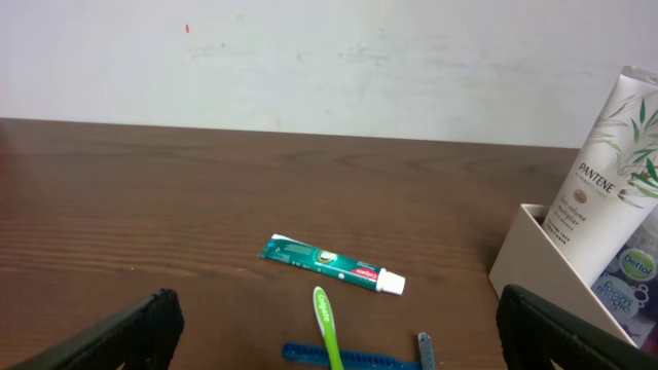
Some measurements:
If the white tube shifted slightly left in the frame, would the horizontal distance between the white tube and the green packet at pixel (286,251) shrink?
Yes
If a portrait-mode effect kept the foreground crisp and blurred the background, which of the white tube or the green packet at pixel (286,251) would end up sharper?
The white tube
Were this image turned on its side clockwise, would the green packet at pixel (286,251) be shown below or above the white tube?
Above
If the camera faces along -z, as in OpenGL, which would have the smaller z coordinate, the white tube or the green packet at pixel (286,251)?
The green packet
